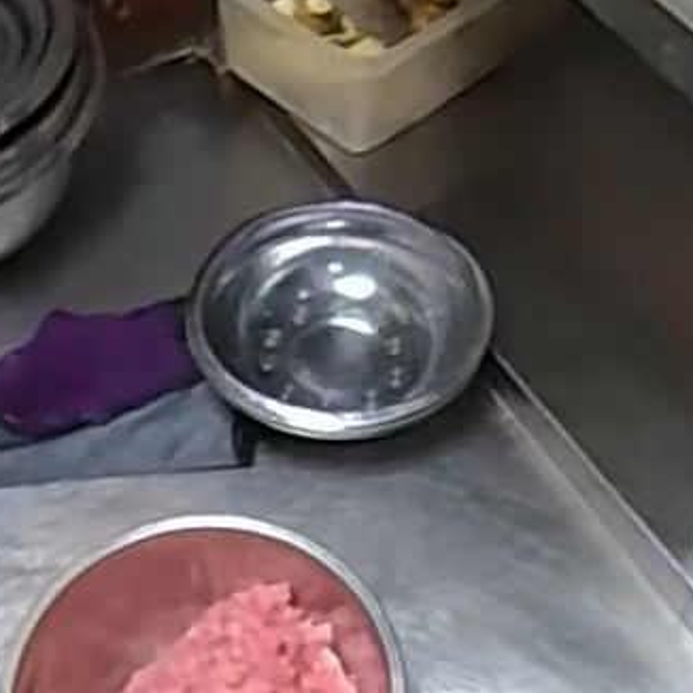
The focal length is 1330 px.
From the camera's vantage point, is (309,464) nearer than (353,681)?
No

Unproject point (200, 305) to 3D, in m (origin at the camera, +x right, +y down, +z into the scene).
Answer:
(-0.091, -0.026, 0.826)

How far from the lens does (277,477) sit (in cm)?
79.4

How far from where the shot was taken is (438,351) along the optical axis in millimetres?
810

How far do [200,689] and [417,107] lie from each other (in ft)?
1.459

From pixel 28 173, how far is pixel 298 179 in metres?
0.227

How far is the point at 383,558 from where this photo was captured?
757 mm

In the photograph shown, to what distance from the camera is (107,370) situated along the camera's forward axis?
2.628 ft

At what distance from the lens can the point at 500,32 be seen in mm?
931

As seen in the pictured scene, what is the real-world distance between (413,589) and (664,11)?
13.13 inches

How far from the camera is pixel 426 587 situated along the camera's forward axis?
2.447 feet

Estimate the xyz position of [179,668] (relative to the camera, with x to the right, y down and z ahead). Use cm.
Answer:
(-8.4, 16.2, 65.8)

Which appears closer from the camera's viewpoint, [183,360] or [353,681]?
[353,681]

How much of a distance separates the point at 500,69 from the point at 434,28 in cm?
9.7

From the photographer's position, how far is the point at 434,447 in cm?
80.6

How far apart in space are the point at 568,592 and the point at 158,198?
372mm

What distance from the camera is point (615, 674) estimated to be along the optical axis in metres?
0.715

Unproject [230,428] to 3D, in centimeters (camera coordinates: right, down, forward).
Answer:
(-7.0, 4.9, 79.3)

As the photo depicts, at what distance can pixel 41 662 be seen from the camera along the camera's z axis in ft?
2.361

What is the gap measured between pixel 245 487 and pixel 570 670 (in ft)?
0.705

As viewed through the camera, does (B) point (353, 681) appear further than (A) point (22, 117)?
No
